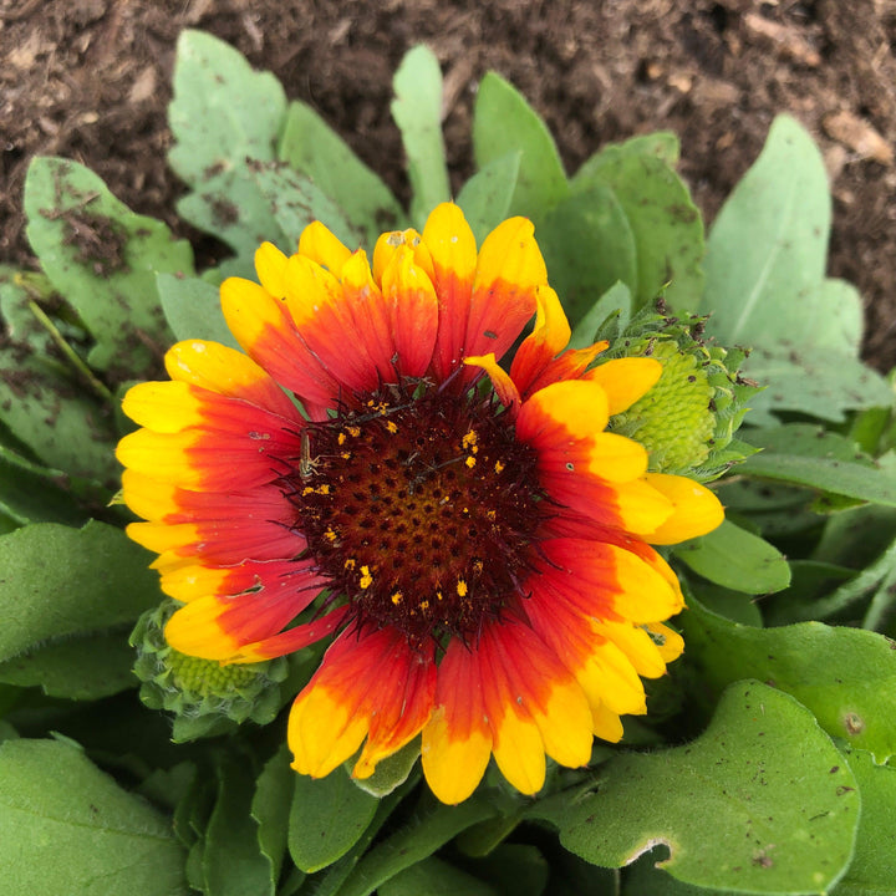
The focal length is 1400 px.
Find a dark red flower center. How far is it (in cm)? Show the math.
Pixel: (418, 508)
Edges: (339, 413), (500, 607)
Size in the image = √((500 − 339)² + (607 − 413)²) = 252 px
Physical size ≈ 3.5 cm
Distance from the camera = focal length × physical size ÷ size in the image = 1400 × 3.5 ÷ 252 = 19.4 cm
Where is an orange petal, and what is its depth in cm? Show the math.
Pixel: (457, 728)
Edges: (452, 804), (462, 642)
Size in the image = √((462 − 452)² + (804 − 642)²) = 162 px
Physical size ≈ 2.1 cm
Distance from the camera = focal length × physical size ÷ size in the image = 1400 × 2.1 ÷ 162 = 18.1 cm
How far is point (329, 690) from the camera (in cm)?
18.3
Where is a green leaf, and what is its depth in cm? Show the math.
Pixel: (726, 803)
Edges: (534, 815), (855, 790)
Size in the image = √((855 − 534)² + (815 − 790)²) = 322 px
Physical size ≈ 4.1 cm
Distance from the camera = focal length × physical size ÷ size in the image = 1400 × 4.1 ÷ 322 = 17.8 cm
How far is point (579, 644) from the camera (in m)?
0.18
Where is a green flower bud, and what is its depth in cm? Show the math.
Pixel: (685, 398)
Edges: (658, 314), (711, 479)
Size in the image = √((711 − 658)² + (479 − 314)²) = 173 px
Physical size ≈ 2.2 cm
Distance from the camera = focal length × physical size ÷ size in the image = 1400 × 2.2 ÷ 173 = 17.8 cm
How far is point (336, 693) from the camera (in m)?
0.18
